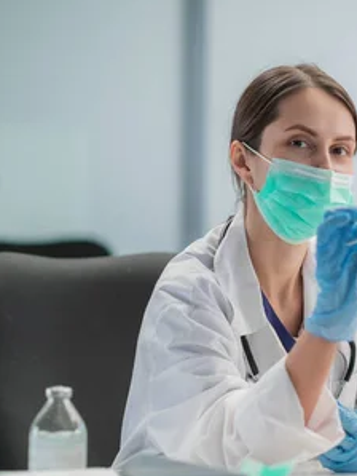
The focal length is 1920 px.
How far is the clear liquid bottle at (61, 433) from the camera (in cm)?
266.7
